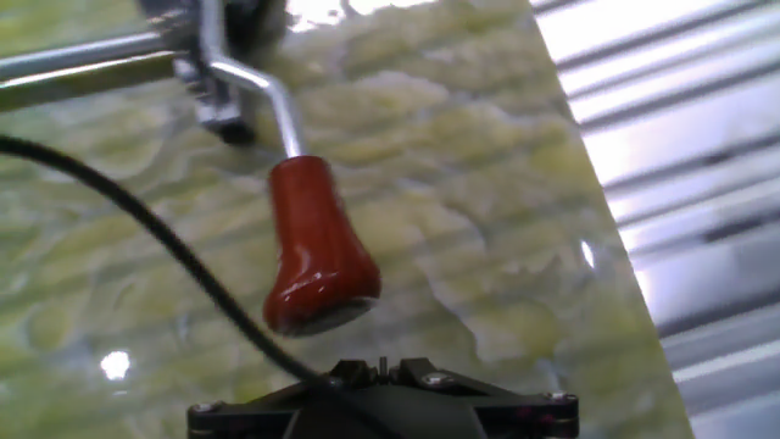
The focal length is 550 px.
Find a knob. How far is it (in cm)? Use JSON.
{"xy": [329, 281], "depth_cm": 20.3}
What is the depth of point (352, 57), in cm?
34.8
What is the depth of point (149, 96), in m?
0.356
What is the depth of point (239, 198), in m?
0.336
